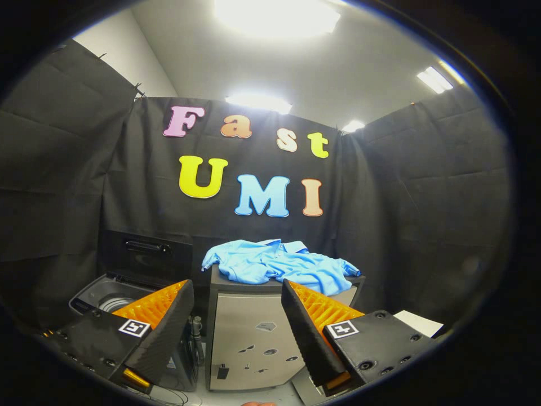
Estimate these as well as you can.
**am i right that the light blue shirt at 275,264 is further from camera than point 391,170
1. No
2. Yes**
1.

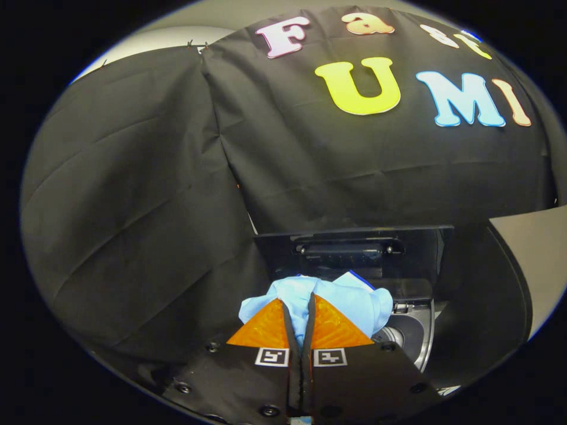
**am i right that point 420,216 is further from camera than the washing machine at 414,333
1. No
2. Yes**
2.

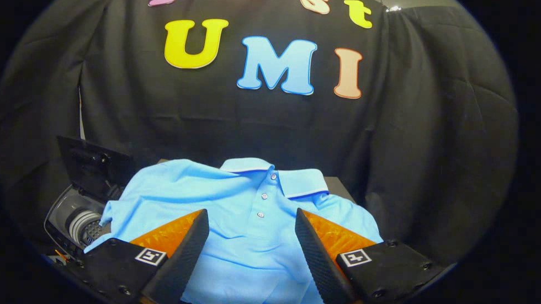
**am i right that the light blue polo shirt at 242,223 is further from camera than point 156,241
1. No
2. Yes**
2.

